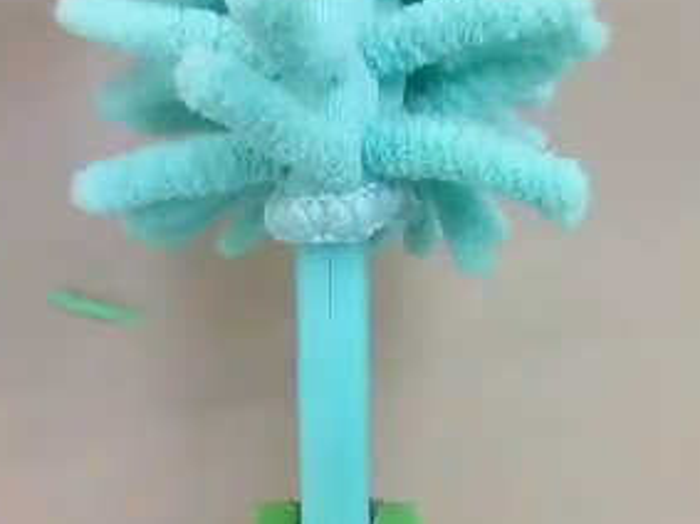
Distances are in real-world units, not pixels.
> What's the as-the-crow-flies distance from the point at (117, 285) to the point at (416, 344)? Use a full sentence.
A string stretched from the point at (117, 285) to the point at (416, 344) would measure 101 mm.
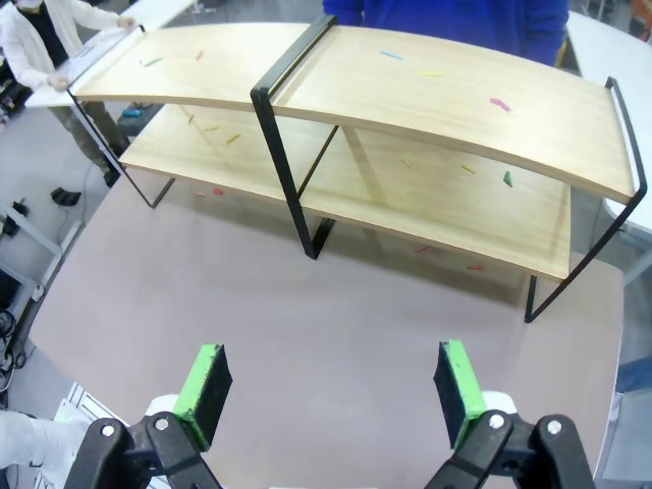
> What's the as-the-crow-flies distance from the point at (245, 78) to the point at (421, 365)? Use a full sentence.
A string stretched from the point at (245, 78) to the point at (421, 365) would measure 481 mm.
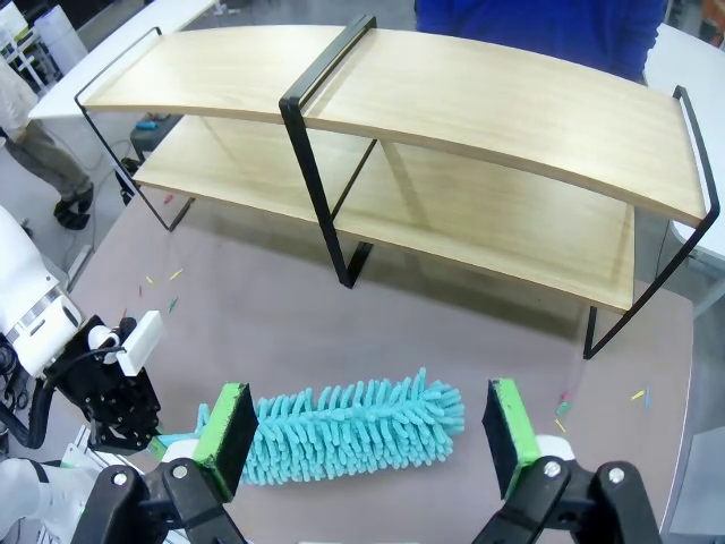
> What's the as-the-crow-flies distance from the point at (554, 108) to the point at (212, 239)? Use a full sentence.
A string stretched from the point at (554, 108) to the point at (212, 239) would measure 635 mm.
